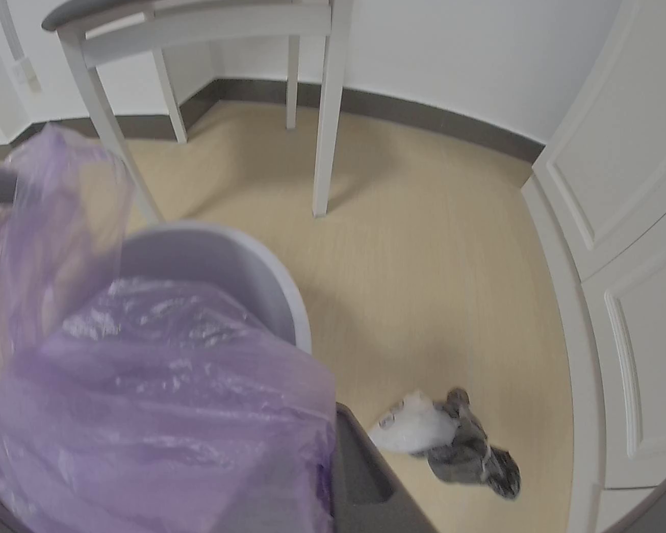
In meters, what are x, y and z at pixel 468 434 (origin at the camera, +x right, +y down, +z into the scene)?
(0.147, 0.179, 0.236)

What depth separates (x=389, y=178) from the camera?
2.165 feet

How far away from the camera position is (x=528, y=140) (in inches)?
30.18

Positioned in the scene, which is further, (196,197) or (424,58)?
(424,58)

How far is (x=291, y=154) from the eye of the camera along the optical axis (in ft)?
2.209

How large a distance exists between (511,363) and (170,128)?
1.018 meters

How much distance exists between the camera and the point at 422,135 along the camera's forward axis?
818 mm

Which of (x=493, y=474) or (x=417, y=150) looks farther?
(x=417, y=150)

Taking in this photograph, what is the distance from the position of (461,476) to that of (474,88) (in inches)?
37.88

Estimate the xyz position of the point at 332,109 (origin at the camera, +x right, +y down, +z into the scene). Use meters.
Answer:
(0.001, -0.240, 0.367)

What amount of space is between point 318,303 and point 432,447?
281 mm

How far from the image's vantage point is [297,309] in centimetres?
18.9

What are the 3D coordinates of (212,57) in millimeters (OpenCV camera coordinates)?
(-393, -703, 685)

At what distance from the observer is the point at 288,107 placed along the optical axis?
68.4 centimetres

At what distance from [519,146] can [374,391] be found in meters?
0.972

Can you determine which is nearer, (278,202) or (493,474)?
(493,474)

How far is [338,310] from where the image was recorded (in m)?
0.451

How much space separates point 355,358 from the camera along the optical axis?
1.340ft

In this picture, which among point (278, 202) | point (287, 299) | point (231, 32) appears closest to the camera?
point (287, 299)

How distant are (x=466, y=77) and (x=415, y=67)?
165mm

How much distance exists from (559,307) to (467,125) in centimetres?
64.6

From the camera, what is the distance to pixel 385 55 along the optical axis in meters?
0.656

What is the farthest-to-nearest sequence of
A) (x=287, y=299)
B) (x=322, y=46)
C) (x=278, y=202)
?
1. (x=322, y=46)
2. (x=278, y=202)
3. (x=287, y=299)
